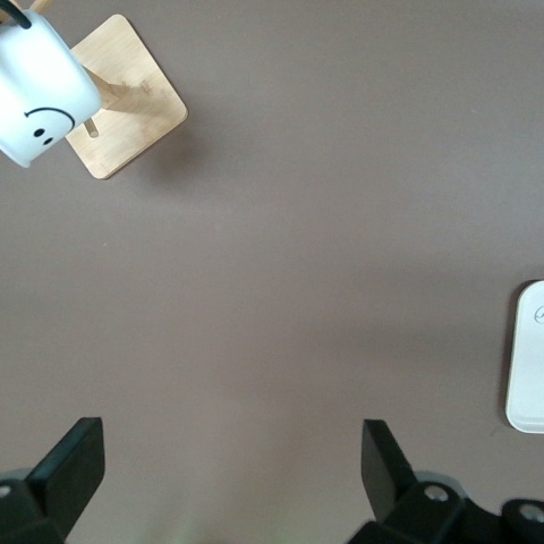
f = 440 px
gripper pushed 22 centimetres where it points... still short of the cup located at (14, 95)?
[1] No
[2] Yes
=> [1] No
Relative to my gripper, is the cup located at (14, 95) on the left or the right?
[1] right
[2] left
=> [2] left
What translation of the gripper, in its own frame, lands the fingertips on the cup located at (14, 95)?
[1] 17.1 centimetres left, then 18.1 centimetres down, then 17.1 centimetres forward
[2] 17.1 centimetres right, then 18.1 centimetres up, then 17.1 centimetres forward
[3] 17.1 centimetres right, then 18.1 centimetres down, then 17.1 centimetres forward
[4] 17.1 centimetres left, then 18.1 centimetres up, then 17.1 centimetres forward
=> [4] 17.1 centimetres left, then 18.1 centimetres up, then 17.1 centimetres forward
